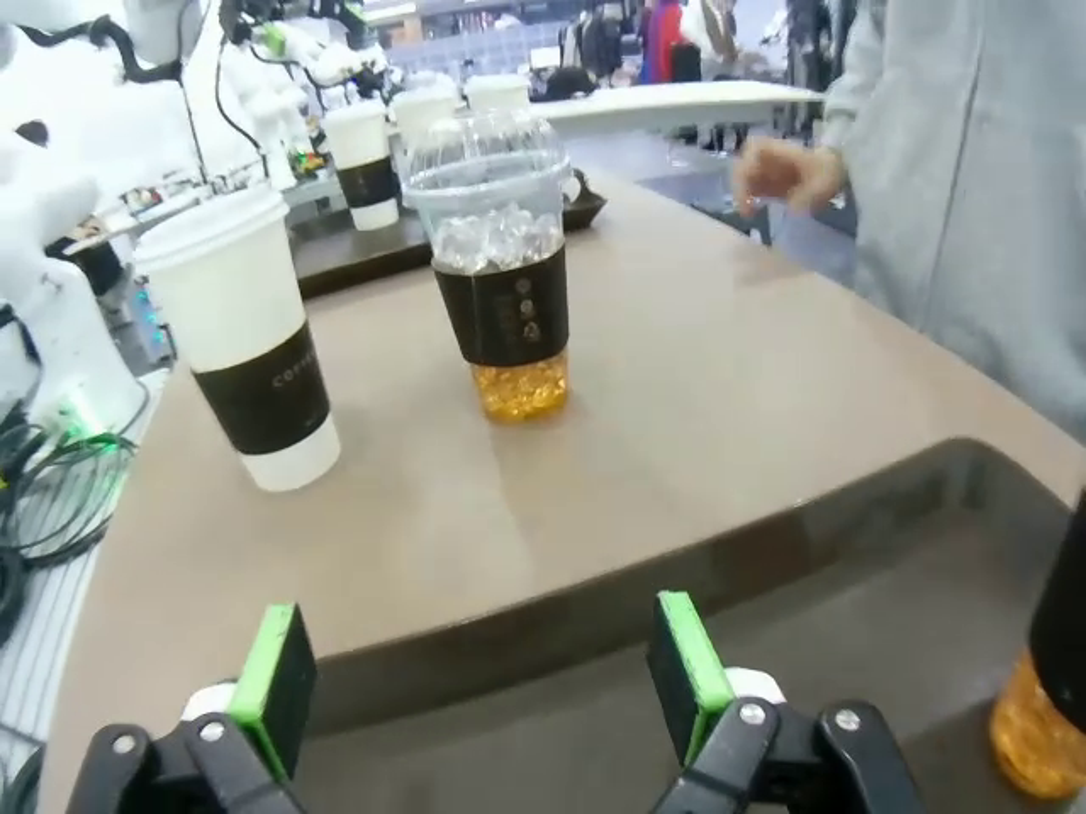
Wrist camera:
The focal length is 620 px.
For someone opposite the camera, to bring the iced cup at (487, 173) closer to the paper cup at (216, 263), should I say move it to your left or right?
Answer: Right
To carry something from the paper cup at (216, 263) over to the iced cup at (487, 173), which direction in the camera image does the arm travel, left or right?
Answer: Right
